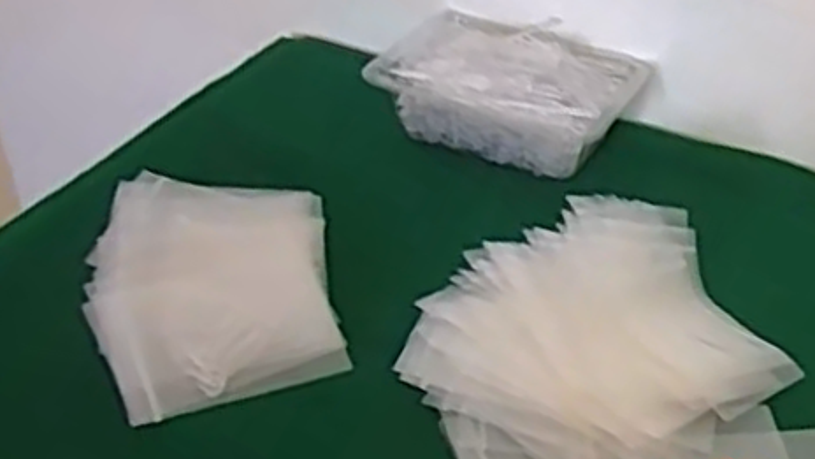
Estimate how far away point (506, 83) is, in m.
0.787
